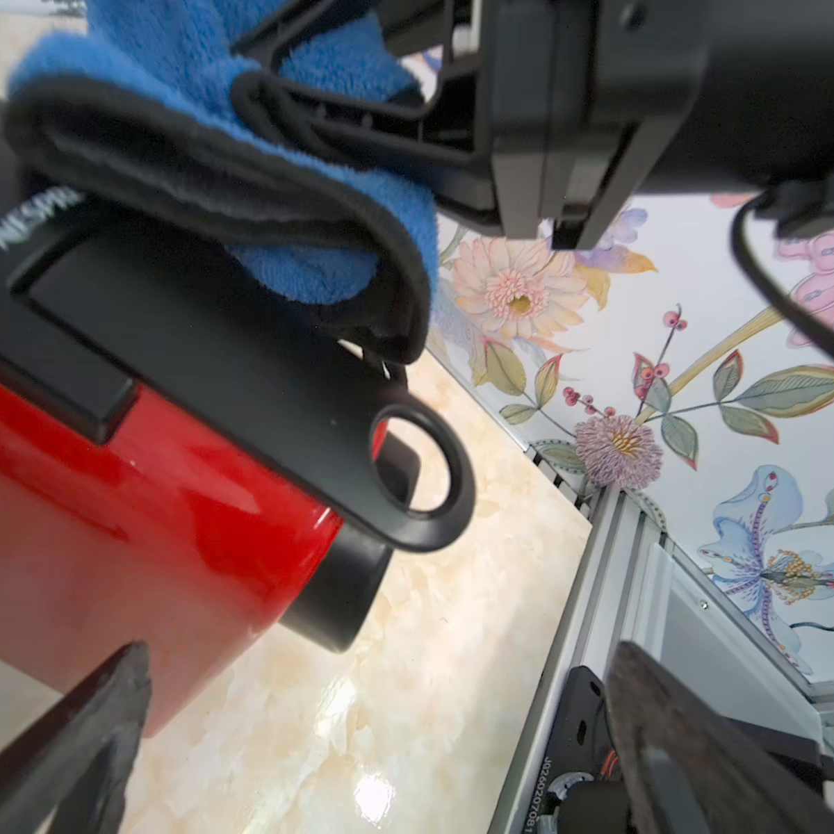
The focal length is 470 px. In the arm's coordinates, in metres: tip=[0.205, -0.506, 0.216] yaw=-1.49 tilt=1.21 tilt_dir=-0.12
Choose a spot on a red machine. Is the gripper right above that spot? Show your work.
Red machine: pixel (65, 534)
Spot straight below the gripper: (194, 758)
Offset right in the image: about -0.067 m
Offset up in the image: about 0.027 m
Image right, in the arm's axes = (cos(yaw), sin(yaw)) = (cos(-1.49), sin(-1.49)) = (0.081, -0.997)
Image up, in the arm's axes = (-sin(yaw), cos(yaw)) = (0.997, 0.081)
Move = offset right * image right + offset up * image up = -0.067 * (0.081, -0.997) + 0.027 * (0.997, 0.081) = (0.021, 0.069) m
New position = tip + move = (0.205, -0.506) + (0.021, 0.069) = (0.226, -0.437) m
Length of the move = sqrt(0.021^2 + 0.069^2) = 0.072 m
Lined up (within 0.02 m)? 0.072 >= 0.02, so no
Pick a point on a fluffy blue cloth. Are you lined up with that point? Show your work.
Fluffy blue cloth: pixel (153, 47)
Spot straight below the gripper: (194, 758)
Offset right in the image: about -0.080 m
Offset up in the image: about 0.105 m
Image right, in the arm's axes = (cos(yaw), sin(yaw)) = (cos(-1.49), sin(-1.49)) = (0.081, -0.997)
Image up, in the arm's axes = (-sin(yaw), cos(yaw)) = (0.997, 0.081)
Move = offset right * image right + offset up * image up = -0.080 * (0.081, -0.997) + 0.105 * (0.997, 0.081) = (0.098, 0.088) m
New position = tip + move = (0.205, -0.506) + (0.098, 0.088) = (0.303, -0.418) m
Length of the move = sqrt(0.098^2 + 0.088^2) = 0.132 m
Lined up (within 0.02 m)? 0.132 >= 0.02, so no
